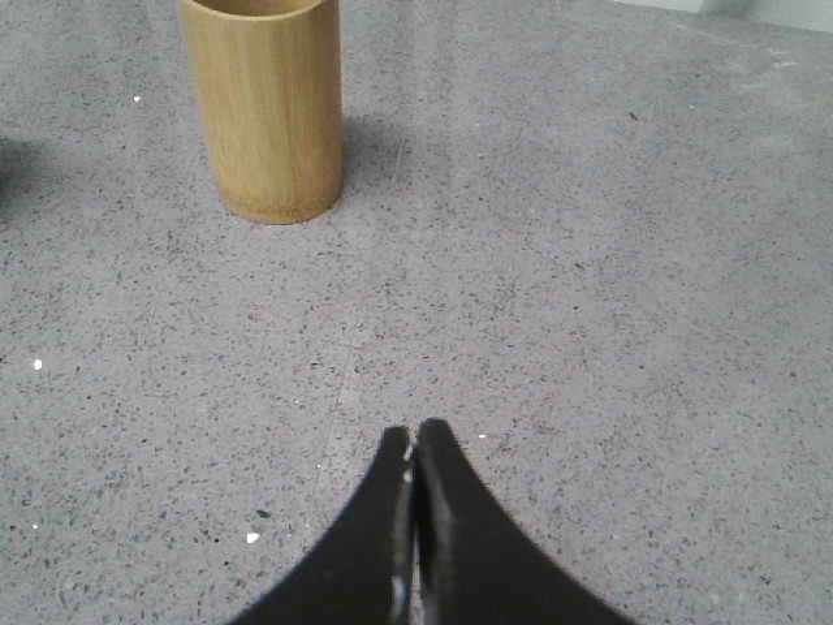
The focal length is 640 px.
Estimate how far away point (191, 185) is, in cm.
40.2
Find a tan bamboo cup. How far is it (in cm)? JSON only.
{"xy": [264, 55], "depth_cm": 30.3}
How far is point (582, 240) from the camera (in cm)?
40.1
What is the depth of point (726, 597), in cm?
27.0
